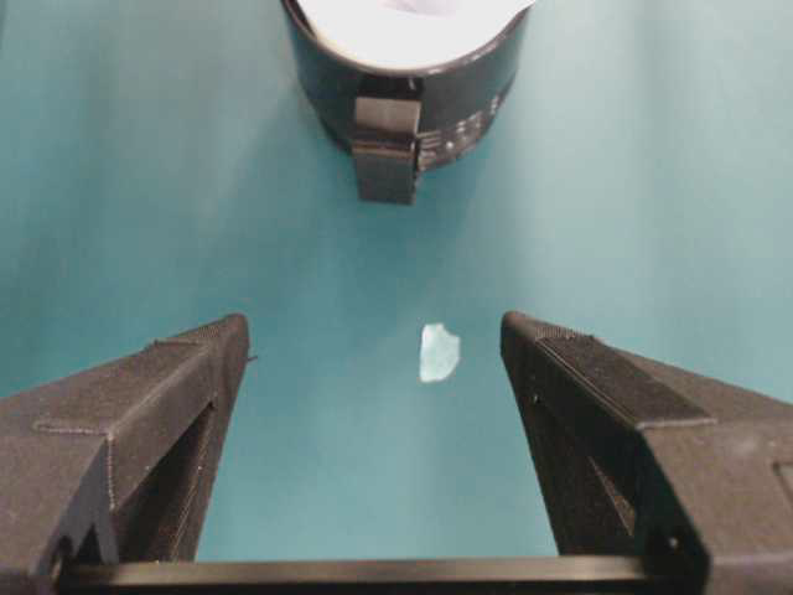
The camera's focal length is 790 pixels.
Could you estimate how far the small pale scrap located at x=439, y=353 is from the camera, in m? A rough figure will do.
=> Roughly 0.24 metres.
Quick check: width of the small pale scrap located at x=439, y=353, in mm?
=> 13 millimetres or so.
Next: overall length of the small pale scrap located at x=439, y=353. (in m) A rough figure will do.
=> I'd say 0.02 metres.
